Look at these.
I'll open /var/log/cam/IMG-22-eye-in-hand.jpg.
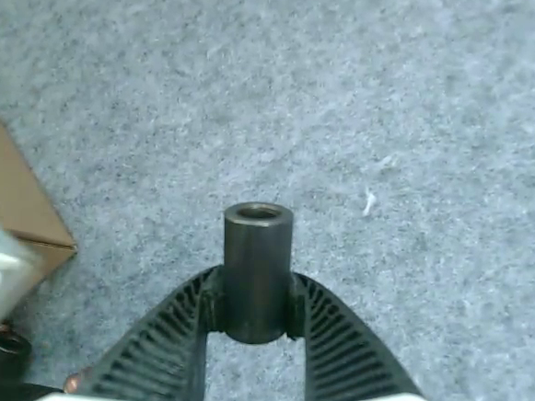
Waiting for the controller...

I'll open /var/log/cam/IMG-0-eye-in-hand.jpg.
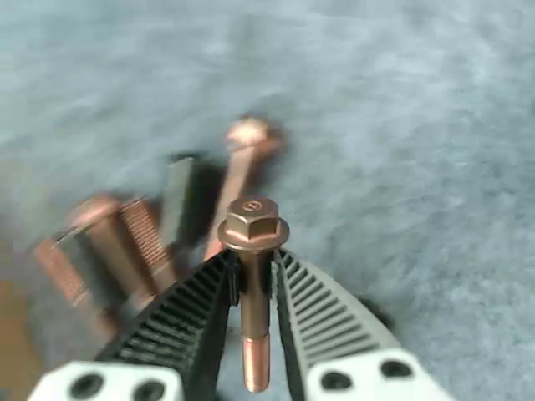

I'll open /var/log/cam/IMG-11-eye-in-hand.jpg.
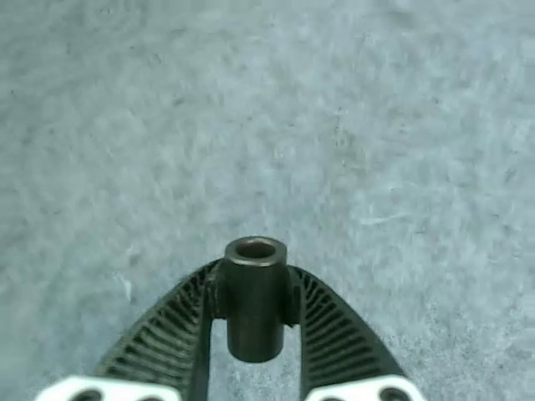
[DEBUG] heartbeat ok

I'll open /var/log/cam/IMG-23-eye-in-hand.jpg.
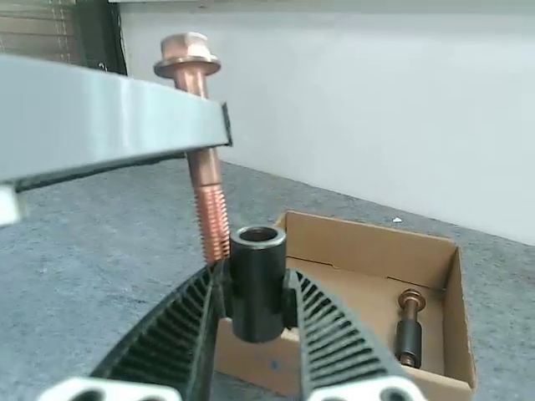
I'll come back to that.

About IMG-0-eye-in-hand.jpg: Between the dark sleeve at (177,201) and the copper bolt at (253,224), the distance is 0.05 m.
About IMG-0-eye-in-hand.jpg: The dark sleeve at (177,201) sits 0.14 m from the camera.
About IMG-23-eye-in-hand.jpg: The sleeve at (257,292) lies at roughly 0.12 m from the camera.
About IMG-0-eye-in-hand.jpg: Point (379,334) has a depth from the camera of 0.09 m.
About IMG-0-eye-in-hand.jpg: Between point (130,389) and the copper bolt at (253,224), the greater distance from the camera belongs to the copper bolt at (253,224).
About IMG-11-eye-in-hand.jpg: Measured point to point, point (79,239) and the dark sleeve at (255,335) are 0.14 m apart.
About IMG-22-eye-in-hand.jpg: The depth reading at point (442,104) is 0.18 m.
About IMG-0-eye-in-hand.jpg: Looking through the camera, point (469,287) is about 0.15 m away.
